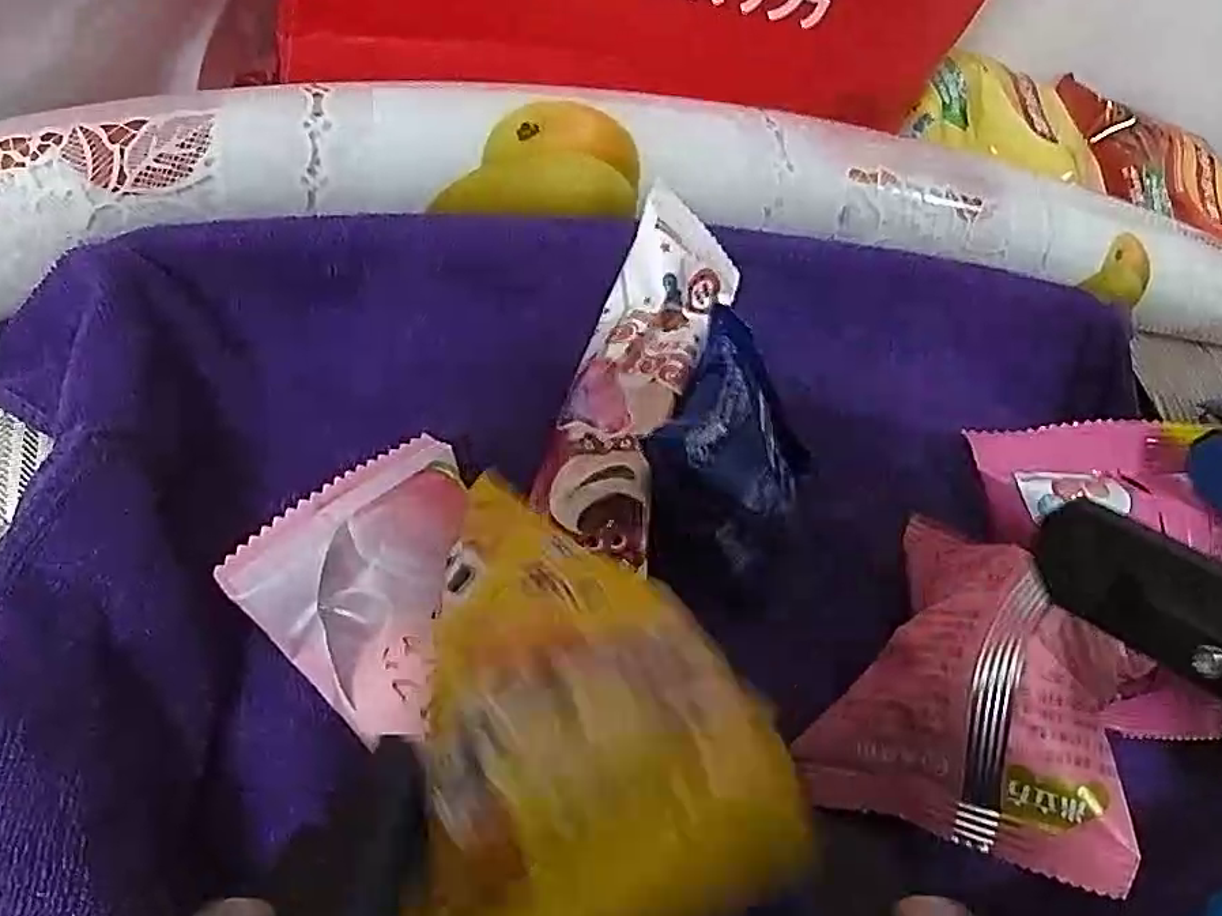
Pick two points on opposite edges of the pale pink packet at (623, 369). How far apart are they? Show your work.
Physical size ≈ 2.5 cm
Opposite edges: (582, 356), (684, 389)
Size in pixels = √((684 − 582)² + (389 − 356)²) = 107 px
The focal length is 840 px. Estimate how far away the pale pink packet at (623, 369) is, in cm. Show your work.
Depth = focal length × physical size / size in pixels = 840 × 2.5 / 107 = 19.6 cm
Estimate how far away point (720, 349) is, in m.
0.190
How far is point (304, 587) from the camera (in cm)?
15.0
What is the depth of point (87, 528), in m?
0.124
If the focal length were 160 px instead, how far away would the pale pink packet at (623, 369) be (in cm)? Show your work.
Depth = focal length × physical size / size in pixels = 160 × 2.5 / 107 = 3.7 cm
